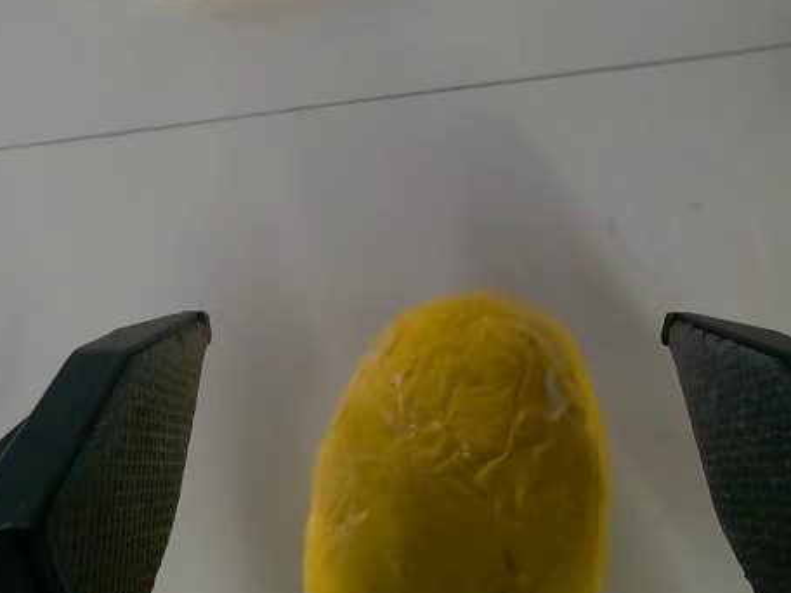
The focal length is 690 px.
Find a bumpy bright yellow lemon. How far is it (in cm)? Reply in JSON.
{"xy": [455, 555], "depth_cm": 10.0}
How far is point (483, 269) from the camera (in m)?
0.178
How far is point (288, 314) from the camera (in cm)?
16.9
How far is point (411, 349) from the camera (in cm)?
11.9
